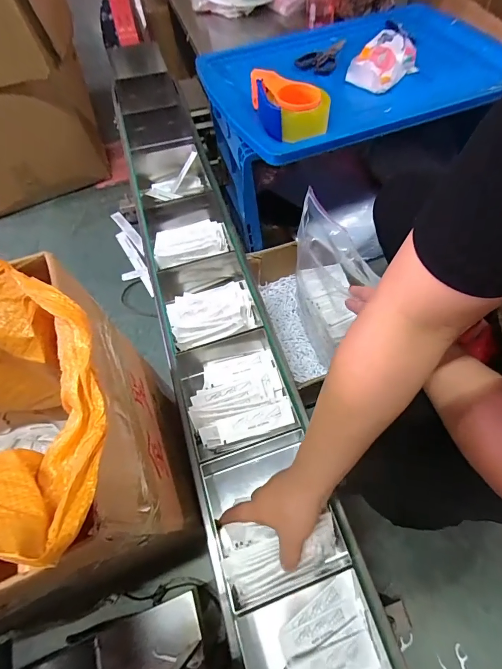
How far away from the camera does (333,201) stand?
101.6 cm

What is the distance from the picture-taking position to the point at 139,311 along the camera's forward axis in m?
1.012

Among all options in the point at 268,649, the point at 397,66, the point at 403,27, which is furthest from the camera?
the point at 403,27

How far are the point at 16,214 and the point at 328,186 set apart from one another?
41.83 inches

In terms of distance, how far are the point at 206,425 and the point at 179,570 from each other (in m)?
0.445

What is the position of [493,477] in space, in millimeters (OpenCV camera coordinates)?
(214, 125, 294)

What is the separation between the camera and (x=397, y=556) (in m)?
0.671

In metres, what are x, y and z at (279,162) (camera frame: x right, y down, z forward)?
(0.056, -0.300, 0.613)

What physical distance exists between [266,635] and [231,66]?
110.3 cm

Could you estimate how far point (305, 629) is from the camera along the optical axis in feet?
1.343

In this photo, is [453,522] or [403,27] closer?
[453,522]

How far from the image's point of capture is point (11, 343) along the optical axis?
0.352 metres

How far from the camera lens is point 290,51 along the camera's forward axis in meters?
0.856

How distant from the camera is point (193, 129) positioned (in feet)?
3.147

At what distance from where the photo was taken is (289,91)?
2.145 feet

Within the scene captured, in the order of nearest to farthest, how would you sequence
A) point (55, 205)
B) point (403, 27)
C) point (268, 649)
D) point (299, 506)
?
point (299, 506) → point (268, 649) → point (403, 27) → point (55, 205)

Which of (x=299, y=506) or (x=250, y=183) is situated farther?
(x=250, y=183)

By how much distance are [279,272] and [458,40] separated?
0.721 meters

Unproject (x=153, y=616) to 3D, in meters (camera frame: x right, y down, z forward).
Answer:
(-0.143, 0.433, 0.570)

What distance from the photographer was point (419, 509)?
0.367 meters

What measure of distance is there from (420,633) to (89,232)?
1.338 metres

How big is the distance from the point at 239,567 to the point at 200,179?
28.35 inches

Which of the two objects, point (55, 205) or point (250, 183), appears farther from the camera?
point (55, 205)
